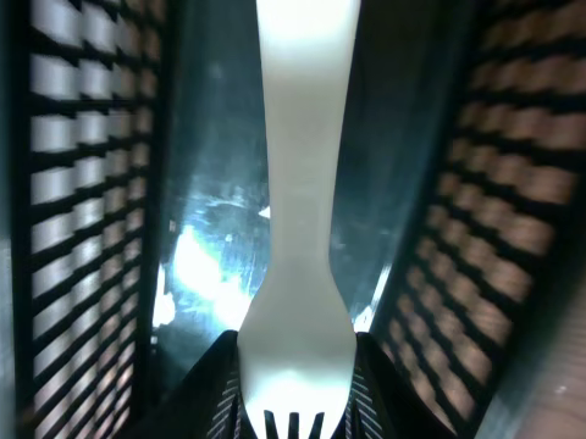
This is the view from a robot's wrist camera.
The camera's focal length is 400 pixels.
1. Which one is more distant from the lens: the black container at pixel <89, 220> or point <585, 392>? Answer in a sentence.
It's point <585, 392>.
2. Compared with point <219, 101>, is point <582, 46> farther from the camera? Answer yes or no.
No
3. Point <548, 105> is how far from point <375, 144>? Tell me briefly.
approx 6.5 centimeters
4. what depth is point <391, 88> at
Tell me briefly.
Looks like 14.5 centimeters.
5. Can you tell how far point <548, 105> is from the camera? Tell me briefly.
9.5 centimeters or so.
